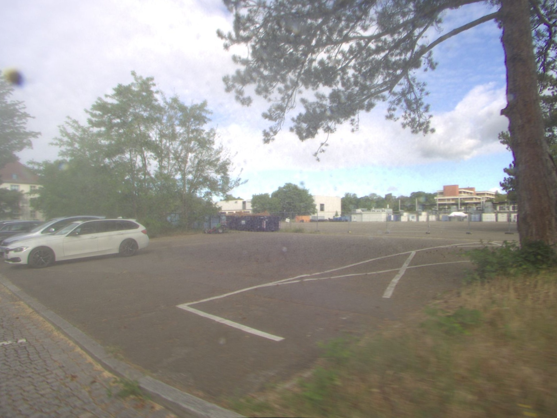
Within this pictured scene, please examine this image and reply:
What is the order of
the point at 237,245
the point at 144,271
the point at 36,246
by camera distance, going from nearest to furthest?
the point at 144,271 < the point at 36,246 < the point at 237,245

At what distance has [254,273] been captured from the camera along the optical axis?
352 inches

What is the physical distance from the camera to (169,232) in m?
24.7

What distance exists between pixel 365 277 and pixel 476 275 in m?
2.27

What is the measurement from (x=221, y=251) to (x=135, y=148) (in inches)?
427

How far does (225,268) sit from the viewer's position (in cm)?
964

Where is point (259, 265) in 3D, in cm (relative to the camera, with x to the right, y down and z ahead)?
(-57, 160, 1003)

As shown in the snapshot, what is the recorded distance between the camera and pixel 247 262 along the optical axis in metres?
10.7

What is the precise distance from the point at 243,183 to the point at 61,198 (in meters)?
11.6

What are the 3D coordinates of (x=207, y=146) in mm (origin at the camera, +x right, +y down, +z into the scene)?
(-5474, -4623, 26187)

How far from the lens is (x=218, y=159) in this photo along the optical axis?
83.7 feet

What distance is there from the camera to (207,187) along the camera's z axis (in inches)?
1090

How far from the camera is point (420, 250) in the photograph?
1276cm

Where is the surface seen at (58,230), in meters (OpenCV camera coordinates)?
(-8.02, 0.76, 12.33)

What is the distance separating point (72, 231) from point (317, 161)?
8652 mm

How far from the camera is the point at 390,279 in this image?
754 centimetres

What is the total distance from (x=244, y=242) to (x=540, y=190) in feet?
42.1

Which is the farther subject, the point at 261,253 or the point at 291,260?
the point at 261,253

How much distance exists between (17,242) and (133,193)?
12.2 meters

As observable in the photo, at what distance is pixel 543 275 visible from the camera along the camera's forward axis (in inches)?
251

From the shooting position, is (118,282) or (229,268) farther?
(229,268)

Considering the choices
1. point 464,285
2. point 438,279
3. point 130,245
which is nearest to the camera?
point 464,285

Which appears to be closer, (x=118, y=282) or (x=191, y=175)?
(x=118, y=282)
